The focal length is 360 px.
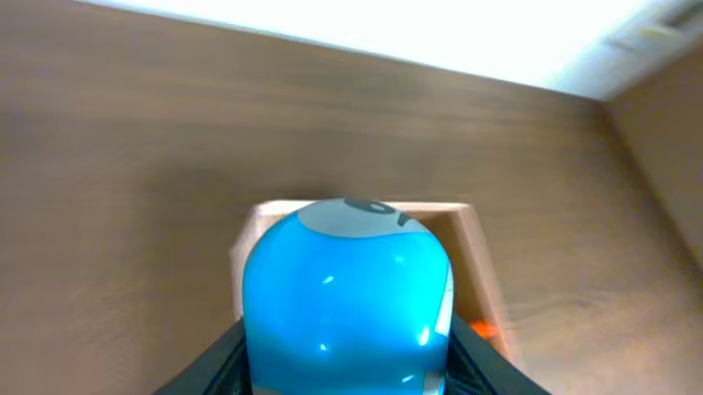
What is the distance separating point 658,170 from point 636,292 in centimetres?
35.6

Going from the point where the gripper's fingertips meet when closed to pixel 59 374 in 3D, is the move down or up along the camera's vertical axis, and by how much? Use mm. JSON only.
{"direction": "down", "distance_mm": 83}

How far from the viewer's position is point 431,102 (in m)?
0.544

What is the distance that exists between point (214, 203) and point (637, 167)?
2.911 feet

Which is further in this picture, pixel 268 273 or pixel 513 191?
pixel 513 191

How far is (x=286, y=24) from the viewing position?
0.452 metres

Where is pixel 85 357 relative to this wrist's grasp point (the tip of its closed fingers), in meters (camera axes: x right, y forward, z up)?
(-0.184, 0.148, -0.076)

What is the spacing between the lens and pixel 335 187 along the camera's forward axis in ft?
1.305

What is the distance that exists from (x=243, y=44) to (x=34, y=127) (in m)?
0.228

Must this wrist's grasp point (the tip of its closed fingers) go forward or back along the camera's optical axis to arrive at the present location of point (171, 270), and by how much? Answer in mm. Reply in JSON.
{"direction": "forward", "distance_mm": 196}

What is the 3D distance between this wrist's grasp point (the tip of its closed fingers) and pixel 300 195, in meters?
0.287

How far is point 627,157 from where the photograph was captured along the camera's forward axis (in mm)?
782

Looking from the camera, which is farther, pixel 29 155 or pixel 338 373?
pixel 29 155

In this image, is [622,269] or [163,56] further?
[622,269]

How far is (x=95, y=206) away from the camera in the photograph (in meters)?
0.285

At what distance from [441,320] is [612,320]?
58.8 centimetres

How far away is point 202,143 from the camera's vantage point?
350mm

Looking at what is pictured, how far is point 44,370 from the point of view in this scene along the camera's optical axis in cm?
23.2

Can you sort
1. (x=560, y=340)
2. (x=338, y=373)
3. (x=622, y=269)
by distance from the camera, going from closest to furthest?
(x=338, y=373)
(x=560, y=340)
(x=622, y=269)

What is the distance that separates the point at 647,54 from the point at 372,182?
676mm

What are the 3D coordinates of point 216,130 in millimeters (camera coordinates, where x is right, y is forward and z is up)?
(-139, 363, 70)

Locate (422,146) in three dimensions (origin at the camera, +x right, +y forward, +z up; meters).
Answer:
(0.096, 0.491, 0.072)

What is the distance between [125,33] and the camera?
36.4cm

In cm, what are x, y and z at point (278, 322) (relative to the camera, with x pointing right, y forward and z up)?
(-1.5, 7.1, -2.5)

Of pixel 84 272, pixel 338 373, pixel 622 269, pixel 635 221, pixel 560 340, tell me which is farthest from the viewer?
pixel 635 221

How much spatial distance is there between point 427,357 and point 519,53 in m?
0.665

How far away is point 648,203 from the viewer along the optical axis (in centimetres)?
73.0
